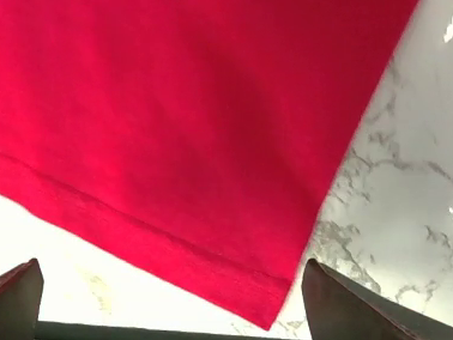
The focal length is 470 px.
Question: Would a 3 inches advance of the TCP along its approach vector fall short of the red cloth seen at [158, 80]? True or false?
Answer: false

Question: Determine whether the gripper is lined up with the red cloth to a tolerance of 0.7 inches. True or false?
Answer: false

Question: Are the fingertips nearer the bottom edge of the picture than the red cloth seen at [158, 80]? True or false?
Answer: true

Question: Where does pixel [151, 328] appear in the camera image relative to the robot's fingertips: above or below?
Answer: below

